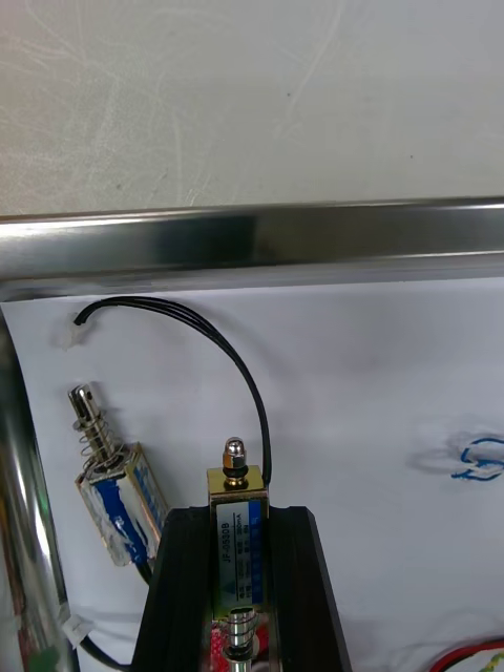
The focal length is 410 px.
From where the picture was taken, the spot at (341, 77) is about 10.4 centimeters away.
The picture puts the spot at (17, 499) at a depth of 11.8 centimeters.
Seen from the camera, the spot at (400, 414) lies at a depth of 12.9 centimeters.
